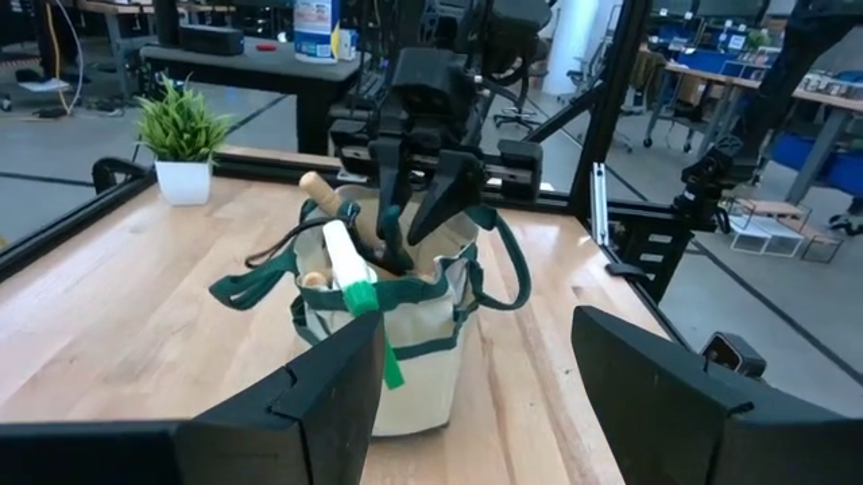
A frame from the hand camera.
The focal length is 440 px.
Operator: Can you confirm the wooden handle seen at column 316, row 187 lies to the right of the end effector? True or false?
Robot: False.
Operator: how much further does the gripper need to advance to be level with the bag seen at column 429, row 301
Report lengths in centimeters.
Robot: 14.6 centimeters.
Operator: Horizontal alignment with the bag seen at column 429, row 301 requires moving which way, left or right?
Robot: Left.
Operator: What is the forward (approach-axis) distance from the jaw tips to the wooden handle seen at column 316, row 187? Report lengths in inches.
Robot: 9.4 inches.
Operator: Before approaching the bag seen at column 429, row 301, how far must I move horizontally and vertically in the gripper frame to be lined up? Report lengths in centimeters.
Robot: 1.4 centimeters left, then 6.8 centimeters down.
